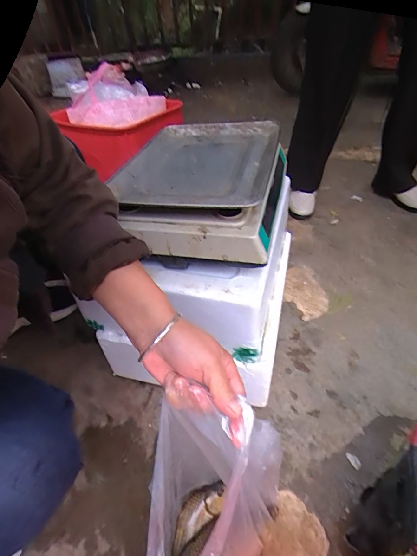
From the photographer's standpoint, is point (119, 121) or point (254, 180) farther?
point (119, 121)

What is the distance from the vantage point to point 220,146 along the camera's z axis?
594 millimetres

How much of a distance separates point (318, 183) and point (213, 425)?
1172 millimetres

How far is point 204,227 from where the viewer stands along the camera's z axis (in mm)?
425

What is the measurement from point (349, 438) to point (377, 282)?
0.40 m

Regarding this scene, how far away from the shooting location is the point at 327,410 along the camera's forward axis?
1.901ft

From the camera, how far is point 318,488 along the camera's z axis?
495 millimetres

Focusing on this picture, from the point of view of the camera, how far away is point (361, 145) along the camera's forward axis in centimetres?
136.4

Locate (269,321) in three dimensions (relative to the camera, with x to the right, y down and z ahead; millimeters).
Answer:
(110, 79, 582)

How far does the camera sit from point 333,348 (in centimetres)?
67.2

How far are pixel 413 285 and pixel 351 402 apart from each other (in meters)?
0.36

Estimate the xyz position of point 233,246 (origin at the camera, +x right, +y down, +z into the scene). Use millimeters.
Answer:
(32, -41, 417)

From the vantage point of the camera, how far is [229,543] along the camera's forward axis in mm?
344

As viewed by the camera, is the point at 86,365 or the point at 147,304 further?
the point at 86,365

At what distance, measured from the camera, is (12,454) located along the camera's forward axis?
23.6cm

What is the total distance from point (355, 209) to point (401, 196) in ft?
0.44

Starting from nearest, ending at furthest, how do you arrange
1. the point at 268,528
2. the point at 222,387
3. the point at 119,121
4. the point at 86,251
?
the point at 222,387 → the point at 86,251 → the point at 268,528 → the point at 119,121

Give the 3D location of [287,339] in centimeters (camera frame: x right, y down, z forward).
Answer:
(17.0, 13.3, 69.8)

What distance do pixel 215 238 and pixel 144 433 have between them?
385mm

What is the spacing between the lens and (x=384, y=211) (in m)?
1.01

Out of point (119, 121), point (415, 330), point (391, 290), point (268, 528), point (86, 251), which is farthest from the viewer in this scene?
point (119, 121)

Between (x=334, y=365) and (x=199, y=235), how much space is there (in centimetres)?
41.3

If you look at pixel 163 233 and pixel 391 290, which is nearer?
pixel 163 233
